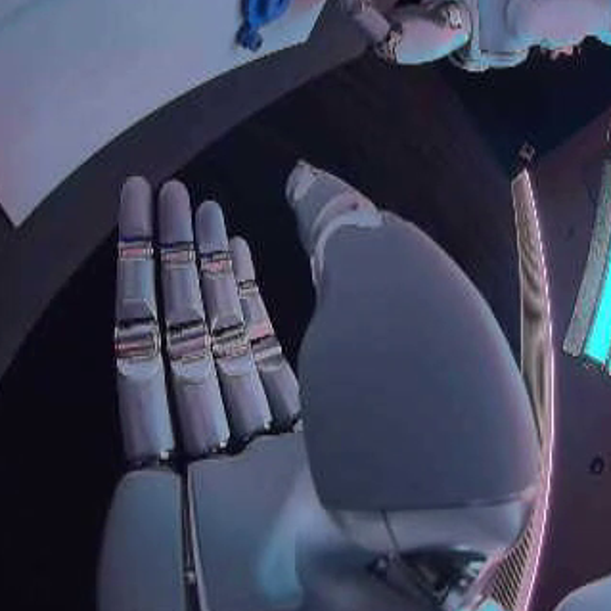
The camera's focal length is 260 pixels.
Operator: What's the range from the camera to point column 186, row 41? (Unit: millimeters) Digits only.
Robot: 143
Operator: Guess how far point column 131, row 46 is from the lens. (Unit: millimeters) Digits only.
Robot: 107
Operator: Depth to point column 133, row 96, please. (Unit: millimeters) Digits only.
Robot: 139
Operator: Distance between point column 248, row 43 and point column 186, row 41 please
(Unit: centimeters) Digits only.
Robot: 6.8
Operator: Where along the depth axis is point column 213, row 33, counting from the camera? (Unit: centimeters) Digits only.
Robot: 15.9
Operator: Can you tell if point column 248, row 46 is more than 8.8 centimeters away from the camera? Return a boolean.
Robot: True
